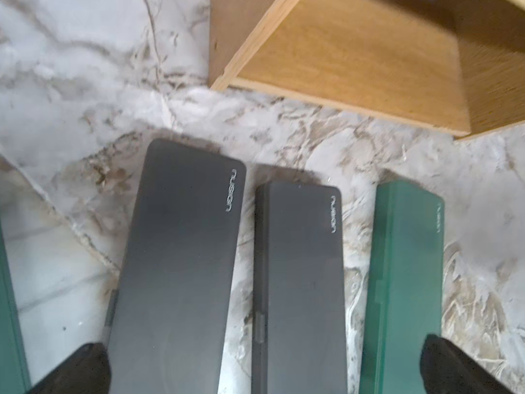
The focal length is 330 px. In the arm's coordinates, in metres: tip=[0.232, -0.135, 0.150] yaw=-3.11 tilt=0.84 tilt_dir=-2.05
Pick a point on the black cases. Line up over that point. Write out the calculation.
Black cases: pixel (173, 273)
Where the gripper would land: (171, 307)
Offset right in the image ≈ 0.000 m
Offset up in the image ≈ 0.019 m
Image right, in the arm's axes = (cos(yaw), sin(yaw)) = (cos(-3.11), sin(-3.11)) = (-1.000, -0.032)
Image up, in the arm's axes = (-sin(yaw), cos(yaw)) = (0.032, -1.000)
Move = offset right × image right + offset up × image up = 0.000 × (-1.000, -0.032) + 0.019 × (0.032, -1.000) = (0.001, -0.019) m
New position = tip + move = (0.232, -0.135) + (0.001, -0.019) = (0.233, -0.154) m
Length of the move = √(0.001² + (-0.019)²) = 0.019 m
Already lined up (within 0.02 m)? 0.019 < 0.02, so yes
